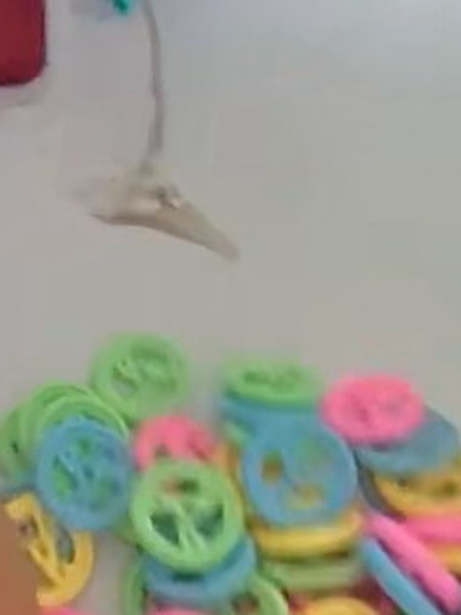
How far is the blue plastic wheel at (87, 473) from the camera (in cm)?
29.0
